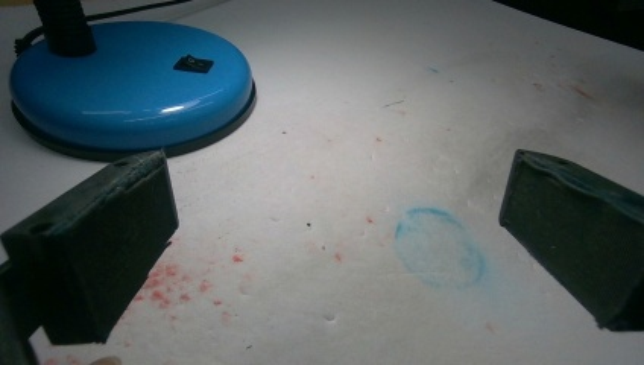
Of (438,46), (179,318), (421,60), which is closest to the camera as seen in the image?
(179,318)

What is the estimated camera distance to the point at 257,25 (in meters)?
0.336

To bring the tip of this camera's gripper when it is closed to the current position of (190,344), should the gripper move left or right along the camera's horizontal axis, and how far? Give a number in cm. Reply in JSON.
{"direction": "left", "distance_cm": 5.4}

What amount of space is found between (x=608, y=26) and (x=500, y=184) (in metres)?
0.481

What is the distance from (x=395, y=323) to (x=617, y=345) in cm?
9.9

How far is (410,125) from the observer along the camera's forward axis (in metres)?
0.244

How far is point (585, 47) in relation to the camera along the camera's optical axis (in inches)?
16.74

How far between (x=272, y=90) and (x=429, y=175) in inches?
5.21

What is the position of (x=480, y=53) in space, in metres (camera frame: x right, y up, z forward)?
(0.176, 0.143, 0.363)

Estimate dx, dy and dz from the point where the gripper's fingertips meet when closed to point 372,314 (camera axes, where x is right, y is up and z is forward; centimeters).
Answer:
(1.7, -6.0, 3.1)

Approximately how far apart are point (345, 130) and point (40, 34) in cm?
22.4

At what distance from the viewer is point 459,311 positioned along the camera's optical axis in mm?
145

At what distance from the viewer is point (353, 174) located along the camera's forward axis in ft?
0.651

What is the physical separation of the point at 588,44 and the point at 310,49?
392 millimetres

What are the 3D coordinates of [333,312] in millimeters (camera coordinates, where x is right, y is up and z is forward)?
(5, -54, 137)

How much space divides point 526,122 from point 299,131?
0.620 ft

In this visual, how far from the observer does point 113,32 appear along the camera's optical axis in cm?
23.2

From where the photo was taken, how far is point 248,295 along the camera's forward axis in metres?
0.138

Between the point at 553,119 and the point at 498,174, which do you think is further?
the point at 553,119

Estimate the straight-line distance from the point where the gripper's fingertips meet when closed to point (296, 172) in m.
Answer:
0.087

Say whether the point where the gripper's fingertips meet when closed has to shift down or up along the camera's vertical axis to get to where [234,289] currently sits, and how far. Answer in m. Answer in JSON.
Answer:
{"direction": "down", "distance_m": 0.050}

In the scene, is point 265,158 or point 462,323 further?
point 265,158

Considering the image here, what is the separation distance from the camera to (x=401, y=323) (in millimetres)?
138

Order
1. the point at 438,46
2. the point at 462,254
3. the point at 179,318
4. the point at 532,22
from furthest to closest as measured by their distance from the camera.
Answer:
the point at 532,22
the point at 438,46
the point at 462,254
the point at 179,318

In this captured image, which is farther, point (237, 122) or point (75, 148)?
point (237, 122)

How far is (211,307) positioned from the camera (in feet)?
0.434

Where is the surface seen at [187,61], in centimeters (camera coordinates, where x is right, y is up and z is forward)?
(-8.7, 7.9, 21.3)
